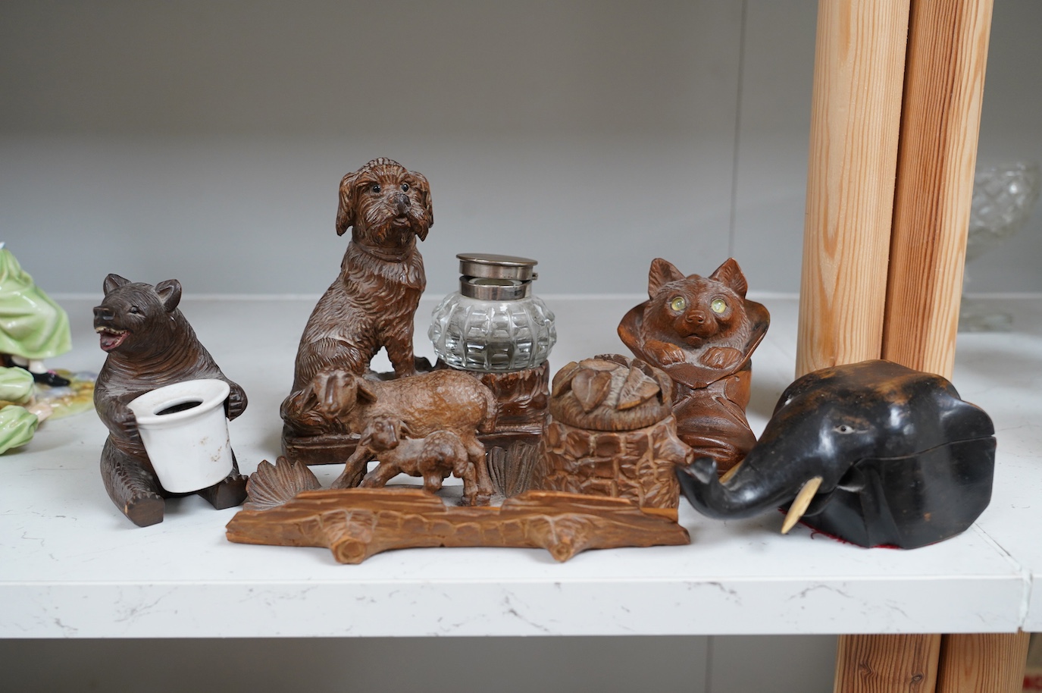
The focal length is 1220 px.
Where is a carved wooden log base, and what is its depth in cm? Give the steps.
Location: (452, 526)
Edge pixels: (230, 523), (686, 533)
Apparent span = √((686 - 230)² + (533 - 523)²) = 456 px
Actual span ≈ 20.7 cm
Depth = focal length × actual span / apparent span = 1220 × 20.7 / 456 = 55.4 cm
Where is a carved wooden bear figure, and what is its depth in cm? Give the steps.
Location: (138, 372)
Edge pixels: (139, 283), (161, 520)
Apparent span = √((161 - 139)² + (520 - 283)²) = 238 px
Actual span ≈ 11.5 cm
Depth = focal length × actual span / apparent span = 1220 × 11.5 / 238 = 58.9 cm
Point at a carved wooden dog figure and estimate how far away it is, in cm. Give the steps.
Location: (368, 283)
Edge pixels: (314, 434), (405, 169)
Apparent span = √((405 - 314)² + (434 - 169)²) = 280 px
Actual span ≈ 15.1 cm
Depth = focal length × actual span / apparent span = 1220 × 15.1 / 280 = 65.8 cm
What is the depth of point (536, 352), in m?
0.666
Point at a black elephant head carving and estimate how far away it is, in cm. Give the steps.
Location: (862, 458)
Edge pixels: (677, 473), (993, 448)
Apparent span = √((993 - 677)² + (473 - 448)²) = 317 px
Actual span ≈ 14.3 cm
Depth = focal length × actual span / apparent span = 1220 × 14.3 / 317 = 55.0 cm
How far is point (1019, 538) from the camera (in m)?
0.571
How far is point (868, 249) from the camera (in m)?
0.659
